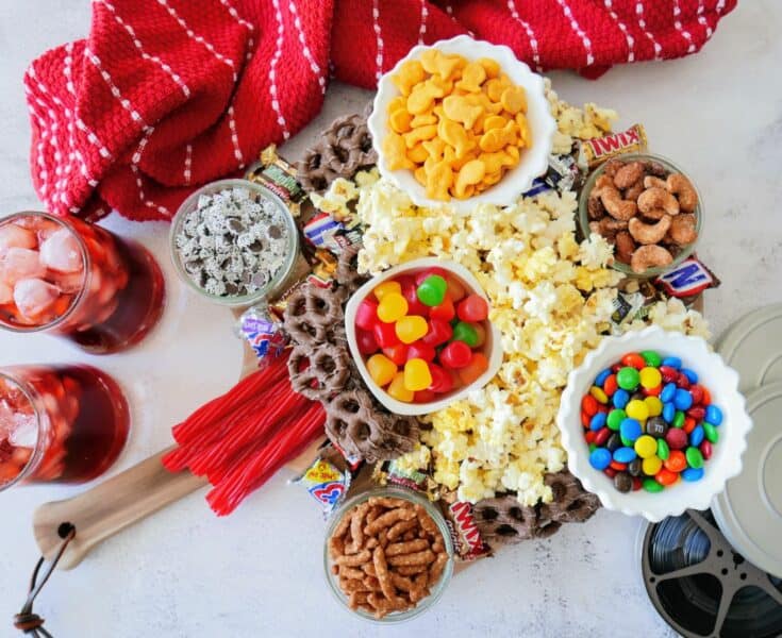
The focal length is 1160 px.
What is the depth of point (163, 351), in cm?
85.0
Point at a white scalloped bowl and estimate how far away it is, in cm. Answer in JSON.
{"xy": [720, 399], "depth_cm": 74.0}
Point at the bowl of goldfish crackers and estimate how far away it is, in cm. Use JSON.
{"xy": [462, 124], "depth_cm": 75.2}
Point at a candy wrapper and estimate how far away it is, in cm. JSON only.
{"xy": [611, 147], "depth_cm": 80.2}
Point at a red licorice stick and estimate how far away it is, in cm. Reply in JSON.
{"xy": [266, 460], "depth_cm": 79.7}
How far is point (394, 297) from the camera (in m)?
0.754
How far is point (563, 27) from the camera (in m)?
0.824
